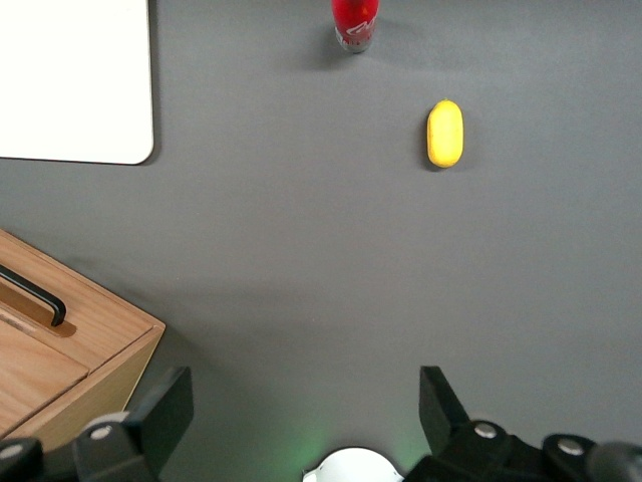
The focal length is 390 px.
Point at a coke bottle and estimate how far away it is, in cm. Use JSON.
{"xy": [355, 15], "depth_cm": 40.8}
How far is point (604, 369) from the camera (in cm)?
59.4
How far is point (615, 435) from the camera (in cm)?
61.6
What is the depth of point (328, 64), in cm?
53.4
